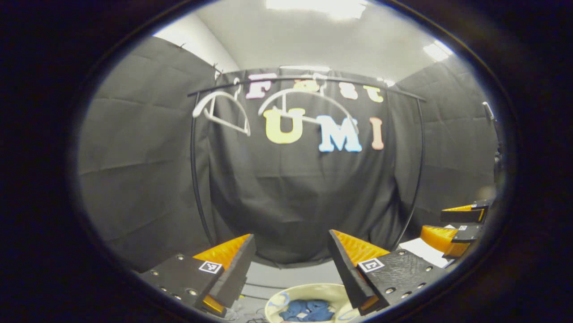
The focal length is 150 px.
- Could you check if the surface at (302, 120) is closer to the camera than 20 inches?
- No.
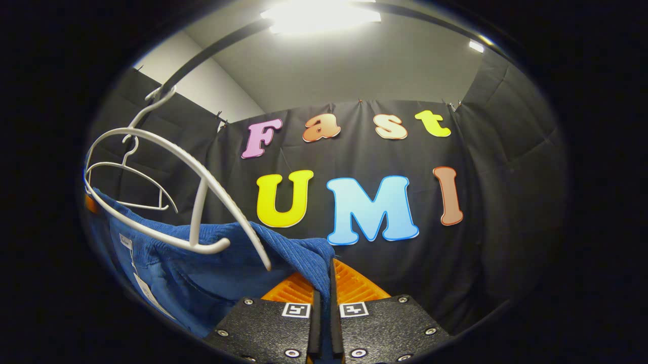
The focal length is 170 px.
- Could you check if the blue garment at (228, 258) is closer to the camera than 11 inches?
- Yes.
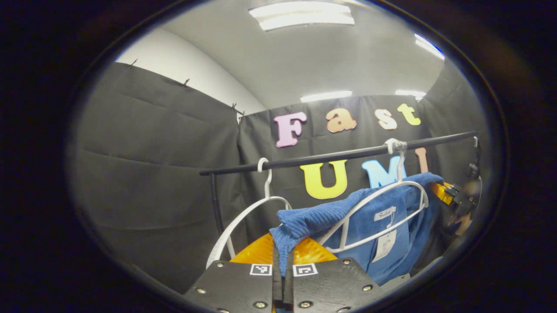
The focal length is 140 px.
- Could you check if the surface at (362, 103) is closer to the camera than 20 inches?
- No.
